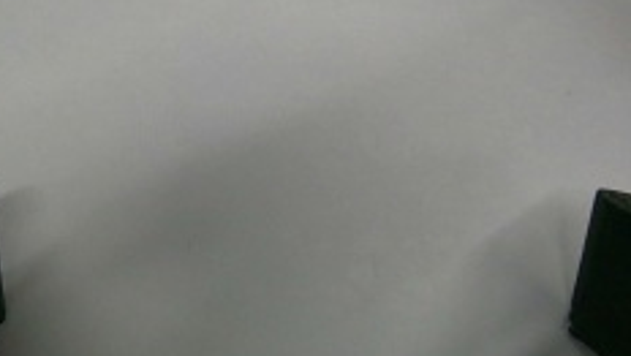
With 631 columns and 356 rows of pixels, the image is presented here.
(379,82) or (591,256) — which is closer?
(591,256)

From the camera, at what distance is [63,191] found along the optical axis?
0.364 feet

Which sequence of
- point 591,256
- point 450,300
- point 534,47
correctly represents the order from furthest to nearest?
point 534,47, point 450,300, point 591,256

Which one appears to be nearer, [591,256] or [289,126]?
[591,256]

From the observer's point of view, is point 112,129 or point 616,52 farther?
point 616,52

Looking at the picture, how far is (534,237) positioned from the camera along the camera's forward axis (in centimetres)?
11.0

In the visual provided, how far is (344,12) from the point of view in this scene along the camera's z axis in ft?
0.450

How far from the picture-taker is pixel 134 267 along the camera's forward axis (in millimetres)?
111

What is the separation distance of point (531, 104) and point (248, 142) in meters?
0.062

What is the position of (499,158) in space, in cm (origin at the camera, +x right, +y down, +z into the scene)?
(3.8, -0.4, 12.9)

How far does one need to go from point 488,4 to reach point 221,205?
79 mm

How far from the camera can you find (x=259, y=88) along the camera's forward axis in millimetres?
127

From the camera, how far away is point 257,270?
11.4cm

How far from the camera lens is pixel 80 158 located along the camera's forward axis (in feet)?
0.382

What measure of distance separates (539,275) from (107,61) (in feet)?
0.311

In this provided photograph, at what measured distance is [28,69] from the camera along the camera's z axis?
4.79 inches

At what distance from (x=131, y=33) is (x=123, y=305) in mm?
60

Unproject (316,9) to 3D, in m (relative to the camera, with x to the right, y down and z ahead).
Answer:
(0.000, -0.039, 0.137)

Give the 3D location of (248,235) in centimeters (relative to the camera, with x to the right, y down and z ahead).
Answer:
(-1.3, 1.1, 11.6)

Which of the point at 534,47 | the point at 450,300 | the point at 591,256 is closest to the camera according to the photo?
the point at 591,256

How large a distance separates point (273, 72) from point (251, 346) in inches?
2.29

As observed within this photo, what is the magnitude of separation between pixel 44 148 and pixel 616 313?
4.15 inches

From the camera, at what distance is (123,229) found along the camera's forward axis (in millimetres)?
113
